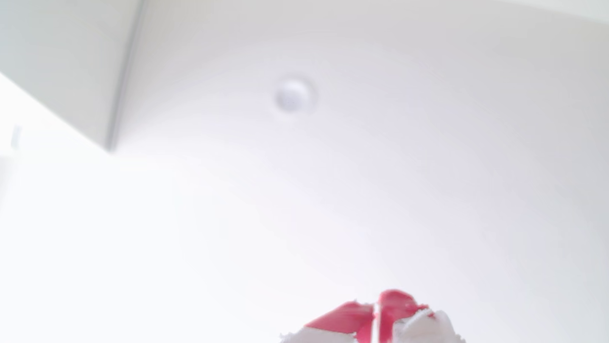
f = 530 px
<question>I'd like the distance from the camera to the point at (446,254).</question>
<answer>It's 74.5 cm away.</answer>
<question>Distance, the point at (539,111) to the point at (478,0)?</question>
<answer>Just about 22.4 cm.</answer>
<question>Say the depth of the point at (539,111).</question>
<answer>It's roughly 78.0 cm from the lens.</answer>
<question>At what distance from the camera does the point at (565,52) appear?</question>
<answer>Approximately 80.1 cm.</answer>
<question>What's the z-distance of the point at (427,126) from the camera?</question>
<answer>It's roughly 78.7 cm from the lens.</answer>
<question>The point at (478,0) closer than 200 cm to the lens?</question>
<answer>Yes.</answer>
